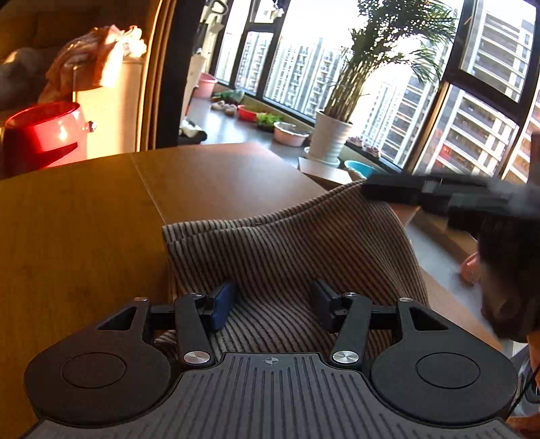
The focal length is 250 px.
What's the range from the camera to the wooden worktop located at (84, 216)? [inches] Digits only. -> 8.7
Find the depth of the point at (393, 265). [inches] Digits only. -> 6.9
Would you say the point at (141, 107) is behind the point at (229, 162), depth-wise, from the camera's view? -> Yes
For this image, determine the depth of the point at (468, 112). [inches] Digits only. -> 50.6
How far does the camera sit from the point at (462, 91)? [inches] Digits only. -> 49.8
